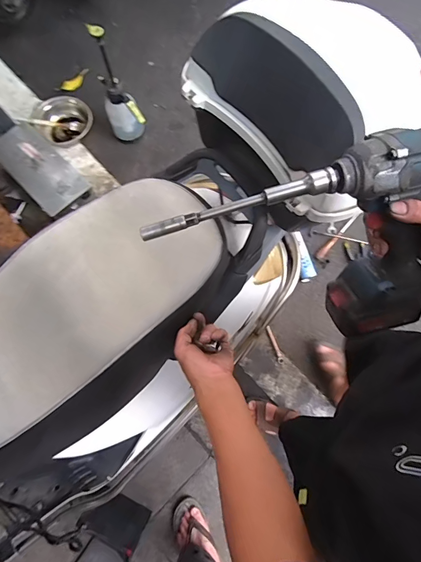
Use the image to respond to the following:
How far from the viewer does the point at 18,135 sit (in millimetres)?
1341

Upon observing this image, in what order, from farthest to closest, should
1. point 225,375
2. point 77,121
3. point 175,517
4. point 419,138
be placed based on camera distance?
1. point 77,121
2. point 175,517
3. point 225,375
4. point 419,138

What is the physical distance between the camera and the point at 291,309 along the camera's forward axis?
53.78 inches

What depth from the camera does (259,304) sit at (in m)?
0.829

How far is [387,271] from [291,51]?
315 mm

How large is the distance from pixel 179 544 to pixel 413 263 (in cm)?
110.3

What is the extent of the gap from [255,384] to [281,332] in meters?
0.208

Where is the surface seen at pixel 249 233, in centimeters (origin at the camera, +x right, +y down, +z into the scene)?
(7.6, -9.1, 68.3)

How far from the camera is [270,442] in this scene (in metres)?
1.199

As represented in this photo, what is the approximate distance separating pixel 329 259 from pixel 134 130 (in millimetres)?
969

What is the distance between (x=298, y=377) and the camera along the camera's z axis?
4.270ft

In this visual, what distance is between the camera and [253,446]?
17.21 inches

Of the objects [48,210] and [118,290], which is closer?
[118,290]

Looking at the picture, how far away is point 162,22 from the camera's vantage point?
1.774 m

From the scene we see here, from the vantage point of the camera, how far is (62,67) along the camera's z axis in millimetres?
1745

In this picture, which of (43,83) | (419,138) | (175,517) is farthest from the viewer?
(43,83)

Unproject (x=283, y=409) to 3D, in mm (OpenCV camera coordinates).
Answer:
(253, 439, 1227)

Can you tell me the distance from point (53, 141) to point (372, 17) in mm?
1328

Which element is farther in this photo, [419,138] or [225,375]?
[225,375]

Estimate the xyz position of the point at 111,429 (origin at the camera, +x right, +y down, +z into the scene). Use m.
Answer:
(-0.205, 0.309, 0.756)

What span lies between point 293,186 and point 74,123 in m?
1.468

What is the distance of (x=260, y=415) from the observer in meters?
1.215
